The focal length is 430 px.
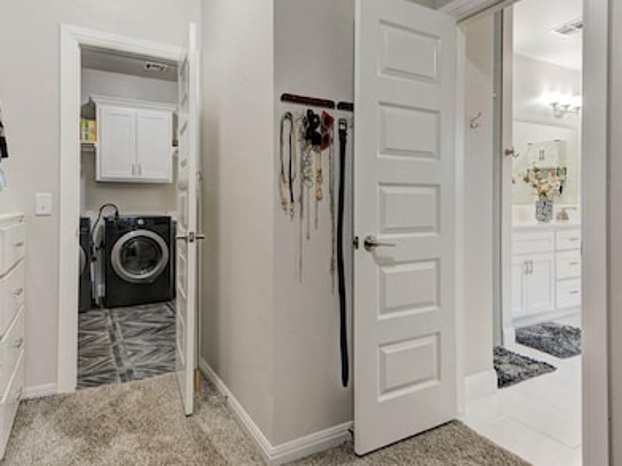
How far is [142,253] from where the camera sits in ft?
15.2

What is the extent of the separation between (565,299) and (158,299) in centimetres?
419

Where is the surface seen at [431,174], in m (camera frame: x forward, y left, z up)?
(2.05, -0.58, 0.29)

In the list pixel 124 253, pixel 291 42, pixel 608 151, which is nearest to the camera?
pixel 608 151

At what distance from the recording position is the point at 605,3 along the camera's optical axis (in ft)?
4.90

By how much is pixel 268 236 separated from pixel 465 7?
4.76 feet

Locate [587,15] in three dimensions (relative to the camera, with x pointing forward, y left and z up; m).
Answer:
(1.55, -1.01, 0.80)

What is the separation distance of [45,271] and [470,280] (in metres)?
2.47

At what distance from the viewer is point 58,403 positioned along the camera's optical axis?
2.35 meters

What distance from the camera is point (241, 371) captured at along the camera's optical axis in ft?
7.18

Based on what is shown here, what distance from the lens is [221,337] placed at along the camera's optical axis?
2522mm

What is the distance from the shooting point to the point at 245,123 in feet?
6.81

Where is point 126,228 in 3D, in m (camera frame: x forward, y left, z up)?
(4.54, 1.98, 0.06)

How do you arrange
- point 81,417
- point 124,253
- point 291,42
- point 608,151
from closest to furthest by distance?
point 608,151 < point 291,42 < point 81,417 < point 124,253

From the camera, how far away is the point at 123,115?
4.69 metres

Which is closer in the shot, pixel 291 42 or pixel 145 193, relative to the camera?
pixel 291 42

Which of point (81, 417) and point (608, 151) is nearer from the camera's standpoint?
point (608, 151)

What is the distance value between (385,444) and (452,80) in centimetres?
176

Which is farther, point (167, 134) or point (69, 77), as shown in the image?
point (167, 134)

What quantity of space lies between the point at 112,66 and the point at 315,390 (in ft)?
14.3

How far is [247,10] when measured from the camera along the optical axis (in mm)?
2031

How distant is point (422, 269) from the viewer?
2.04 m

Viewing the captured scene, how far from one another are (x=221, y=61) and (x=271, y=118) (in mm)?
862
